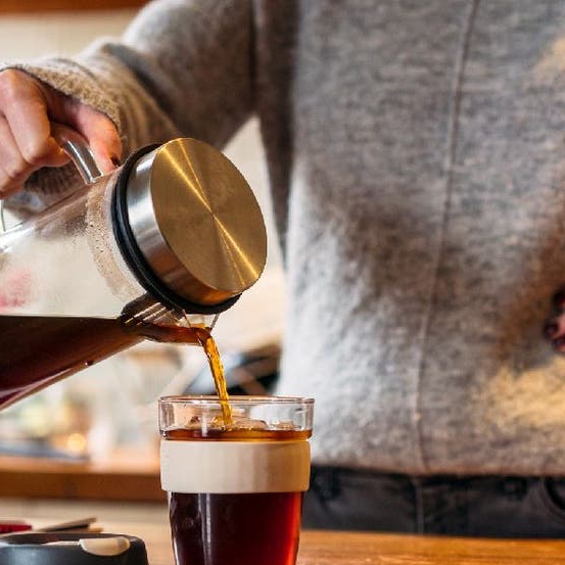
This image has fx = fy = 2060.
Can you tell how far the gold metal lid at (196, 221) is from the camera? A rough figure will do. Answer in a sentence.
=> The camera is separated from the gold metal lid at (196, 221) by 116 cm.
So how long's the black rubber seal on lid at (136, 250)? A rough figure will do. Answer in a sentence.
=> At its longest, the black rubber seal on lid at (136, 250) measures roughly 8 cm.
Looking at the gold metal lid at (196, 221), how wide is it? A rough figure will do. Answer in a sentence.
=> The real width of the gold metal lid at (196, 221) is roughly 9 cm.
